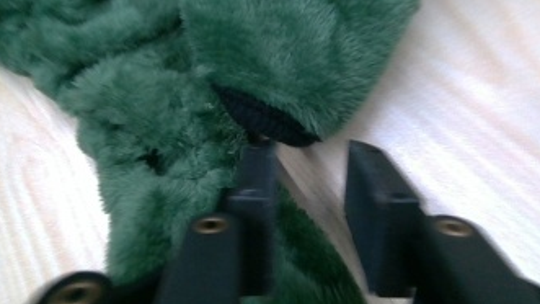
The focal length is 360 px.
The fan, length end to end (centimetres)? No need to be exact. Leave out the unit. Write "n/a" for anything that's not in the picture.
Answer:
n/a
Find a dark cuff and give the pixel. Write "n/a" for anything that's not in the picture.
Answer:
<265, 121>
